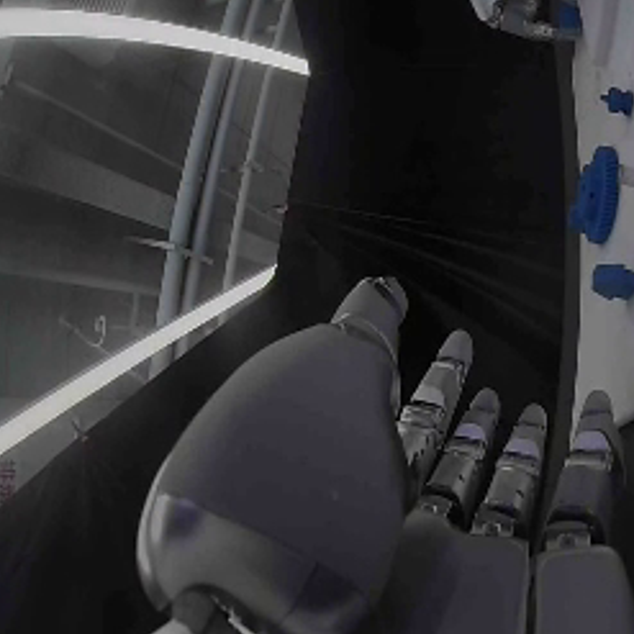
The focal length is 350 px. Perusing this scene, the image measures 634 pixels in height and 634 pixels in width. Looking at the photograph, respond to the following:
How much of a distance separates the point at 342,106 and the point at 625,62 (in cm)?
155.5

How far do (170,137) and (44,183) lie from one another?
1041 millimetres

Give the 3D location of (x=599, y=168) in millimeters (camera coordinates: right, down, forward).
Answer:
(190, -80, 176)

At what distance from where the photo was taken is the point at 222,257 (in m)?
2.671

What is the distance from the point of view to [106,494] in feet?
2.381

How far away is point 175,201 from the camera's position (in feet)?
7.549

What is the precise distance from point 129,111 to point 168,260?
87.2 centimetres

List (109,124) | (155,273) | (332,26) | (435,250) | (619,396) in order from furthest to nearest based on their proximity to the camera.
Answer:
(155,273)
(109,124)
(332,26)
(435,250)
(619,396)

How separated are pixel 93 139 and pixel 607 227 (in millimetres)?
2468

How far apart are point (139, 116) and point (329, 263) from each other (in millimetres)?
1741

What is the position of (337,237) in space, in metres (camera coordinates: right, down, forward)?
(0.081, -0.261, 1.395)

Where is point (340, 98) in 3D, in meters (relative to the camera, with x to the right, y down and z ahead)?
(0.103, -0.857, 1.564)

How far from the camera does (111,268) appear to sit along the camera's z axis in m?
2.195

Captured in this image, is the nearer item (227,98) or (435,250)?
(435,250)

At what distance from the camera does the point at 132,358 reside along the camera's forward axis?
157.8cm

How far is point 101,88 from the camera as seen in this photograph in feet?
5.895

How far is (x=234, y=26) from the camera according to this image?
2.378 metres

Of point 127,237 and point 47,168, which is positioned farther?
point 127,237

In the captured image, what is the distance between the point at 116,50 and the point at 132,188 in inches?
30.29

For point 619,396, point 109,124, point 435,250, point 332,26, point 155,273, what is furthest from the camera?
point 155,273

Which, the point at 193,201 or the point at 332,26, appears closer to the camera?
the point at 332,26

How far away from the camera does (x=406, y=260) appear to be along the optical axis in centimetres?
117.0

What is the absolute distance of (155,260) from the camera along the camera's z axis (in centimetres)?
250.5
